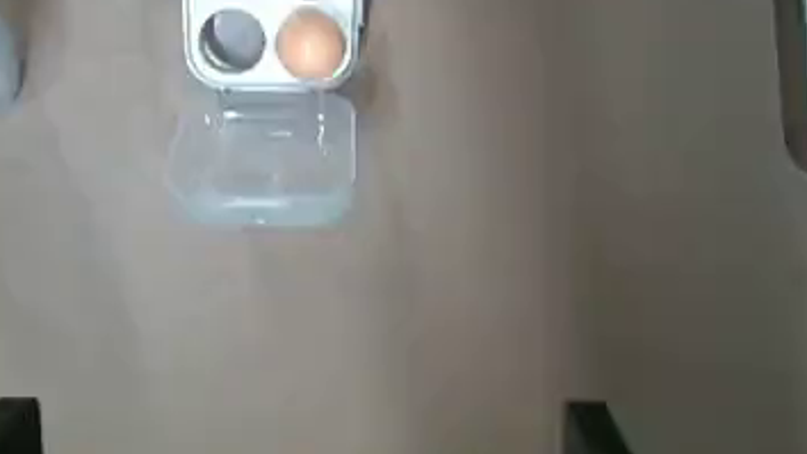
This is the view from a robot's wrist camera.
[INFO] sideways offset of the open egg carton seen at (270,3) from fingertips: left: 5cm
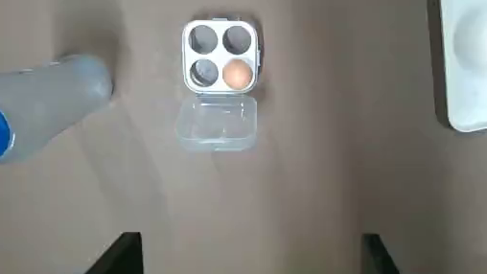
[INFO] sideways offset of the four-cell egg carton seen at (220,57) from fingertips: left: 7cm
